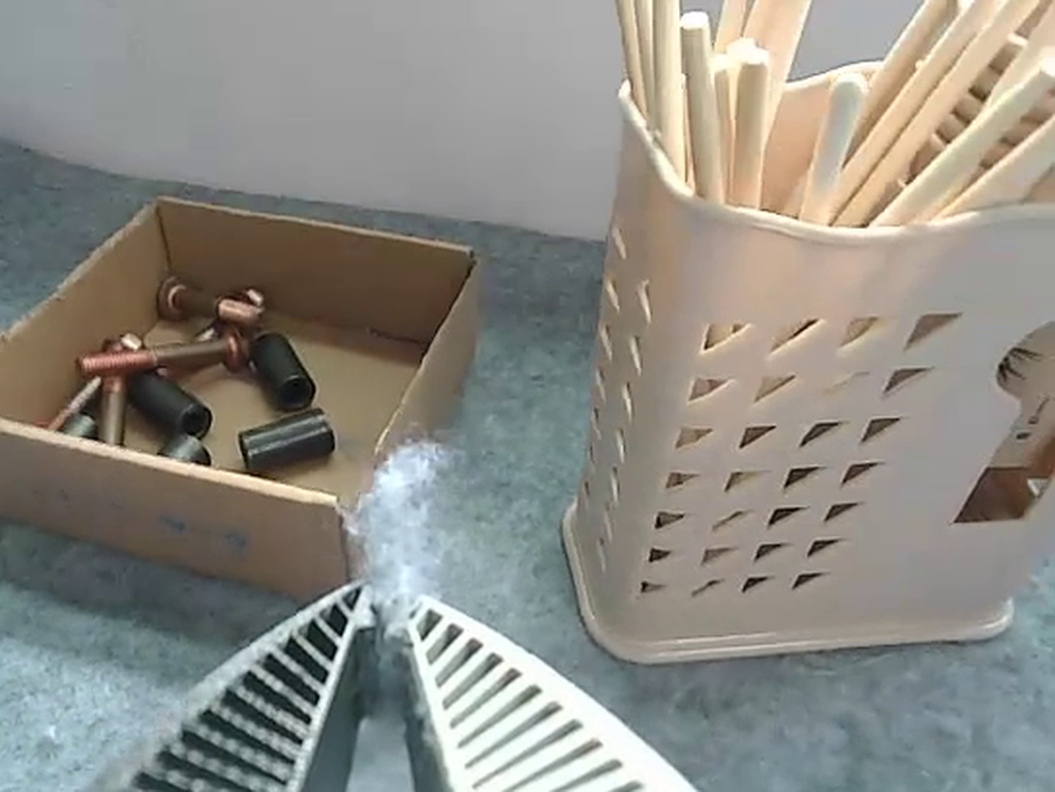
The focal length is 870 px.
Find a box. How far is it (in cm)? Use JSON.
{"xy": [109, 490], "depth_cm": 29.0}
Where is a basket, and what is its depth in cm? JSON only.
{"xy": [823, 463], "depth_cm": 22.3}
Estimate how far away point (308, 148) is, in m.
0.495
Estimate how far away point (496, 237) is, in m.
0.471
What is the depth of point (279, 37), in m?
0.458
